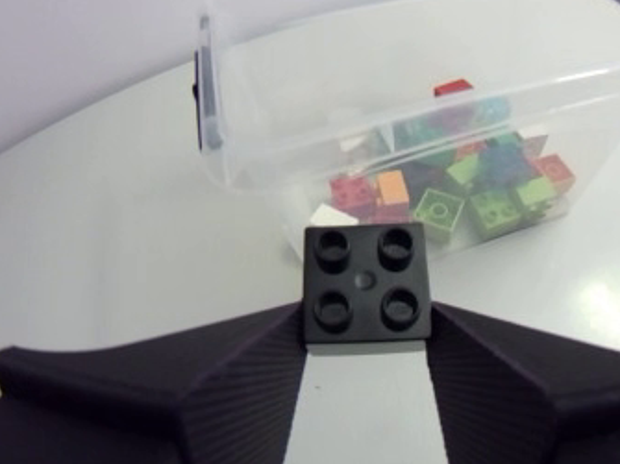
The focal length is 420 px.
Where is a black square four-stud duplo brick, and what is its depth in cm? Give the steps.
Location: (369, 304)
Edge pixels: (304, 285), (428, 281)
Size in the image = sqrt((428 - 304)^2 + (285 - 281)^2) = 124 px
Physical size: about 3.1 cm
Depth = focal length * physical size / size in the image = 420 * 3.1 / 124 = 10.5 cm
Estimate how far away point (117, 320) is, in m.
0.294
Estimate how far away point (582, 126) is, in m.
0.226
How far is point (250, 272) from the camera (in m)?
0.319
